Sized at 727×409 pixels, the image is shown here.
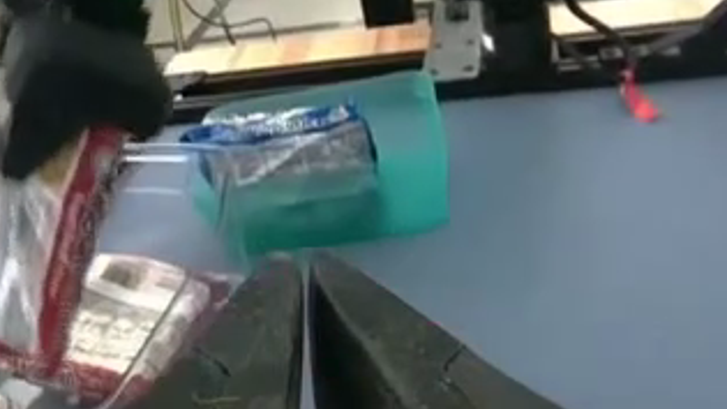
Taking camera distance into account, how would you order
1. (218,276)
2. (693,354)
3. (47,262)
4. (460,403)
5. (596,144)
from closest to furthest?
1. (460,403)
2. (47,262)
3. (693,354)
4. (218,276)
5. (596,144)

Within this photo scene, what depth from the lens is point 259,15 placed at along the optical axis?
10.584ft

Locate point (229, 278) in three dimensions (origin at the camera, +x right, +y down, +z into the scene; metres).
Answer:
(-0.098, 0.053, 0.535)

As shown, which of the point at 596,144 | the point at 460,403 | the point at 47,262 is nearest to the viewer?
the point at 460,403

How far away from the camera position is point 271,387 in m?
0.07

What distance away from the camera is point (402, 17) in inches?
43.33

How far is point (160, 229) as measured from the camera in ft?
1.97

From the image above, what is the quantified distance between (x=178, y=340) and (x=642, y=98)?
41.4 cm

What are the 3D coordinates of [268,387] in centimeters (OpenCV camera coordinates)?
(-0.9, 1.6, 6.7)

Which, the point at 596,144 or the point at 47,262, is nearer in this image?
the point at 47,262

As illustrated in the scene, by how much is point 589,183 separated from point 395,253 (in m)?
0.15

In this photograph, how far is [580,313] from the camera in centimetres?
46.3

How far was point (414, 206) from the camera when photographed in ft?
1.76

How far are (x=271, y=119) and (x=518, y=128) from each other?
0.23m

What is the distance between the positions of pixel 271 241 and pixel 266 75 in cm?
28.8

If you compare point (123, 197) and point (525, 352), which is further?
point (123, 197)

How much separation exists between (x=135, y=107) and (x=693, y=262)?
0.35 meters

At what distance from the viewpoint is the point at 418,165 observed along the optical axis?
0.52m

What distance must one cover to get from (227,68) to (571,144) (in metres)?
0.38

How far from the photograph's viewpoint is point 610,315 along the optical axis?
1.502 feet

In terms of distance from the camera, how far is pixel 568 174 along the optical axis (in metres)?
0.57

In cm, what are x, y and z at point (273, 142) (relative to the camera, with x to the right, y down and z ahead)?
(-6.2, -4.2, 50.3)

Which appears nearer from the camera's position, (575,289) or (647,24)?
(575,289)
